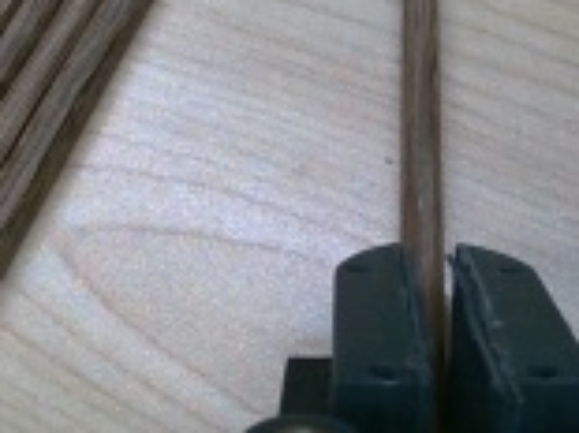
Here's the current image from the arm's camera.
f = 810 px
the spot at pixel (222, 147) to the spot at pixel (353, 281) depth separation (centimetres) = 4
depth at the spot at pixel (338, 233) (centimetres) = 12
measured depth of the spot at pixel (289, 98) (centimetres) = 13
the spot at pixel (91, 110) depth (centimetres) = 13
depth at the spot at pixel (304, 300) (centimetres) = 12
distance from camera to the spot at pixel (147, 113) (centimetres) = 13
